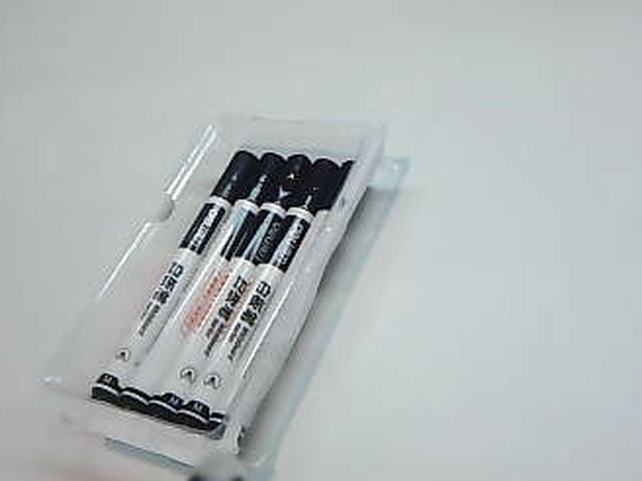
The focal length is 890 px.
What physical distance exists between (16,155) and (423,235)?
290 millimetres

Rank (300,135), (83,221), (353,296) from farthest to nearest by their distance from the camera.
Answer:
1. (83,221)
2. (300,135)
3. (353,296)

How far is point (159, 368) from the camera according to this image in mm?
386

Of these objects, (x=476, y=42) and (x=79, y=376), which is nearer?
(x=79, y=376)

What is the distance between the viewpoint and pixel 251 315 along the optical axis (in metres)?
0.39

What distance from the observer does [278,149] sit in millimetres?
444

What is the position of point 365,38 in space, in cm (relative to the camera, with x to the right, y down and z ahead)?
(2.6, -11.9, 51.4)

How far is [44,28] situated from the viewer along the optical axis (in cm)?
65.7

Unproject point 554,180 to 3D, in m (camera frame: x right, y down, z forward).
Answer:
(0.104, -0.027, 0.400)

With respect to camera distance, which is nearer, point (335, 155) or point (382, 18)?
point (335, 155)

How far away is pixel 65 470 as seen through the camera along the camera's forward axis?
1.284 ft

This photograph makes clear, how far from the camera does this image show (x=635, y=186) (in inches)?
15.12

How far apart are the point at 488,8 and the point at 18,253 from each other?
0.972ft

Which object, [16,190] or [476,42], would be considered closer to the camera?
[476,42]

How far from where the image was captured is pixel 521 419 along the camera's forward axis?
33.6 cm

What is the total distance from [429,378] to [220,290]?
0.10 meters

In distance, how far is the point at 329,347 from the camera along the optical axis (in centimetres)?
38.5

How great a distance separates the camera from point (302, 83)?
19.97 inches

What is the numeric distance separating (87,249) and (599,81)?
277 mm

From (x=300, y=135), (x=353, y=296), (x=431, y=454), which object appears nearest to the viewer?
(x=431, y=454)

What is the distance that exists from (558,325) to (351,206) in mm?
100

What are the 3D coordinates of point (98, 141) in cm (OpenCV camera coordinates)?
(-13.6, -6.0, 53.8)

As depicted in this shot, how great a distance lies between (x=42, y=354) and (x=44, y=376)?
0.56 inches
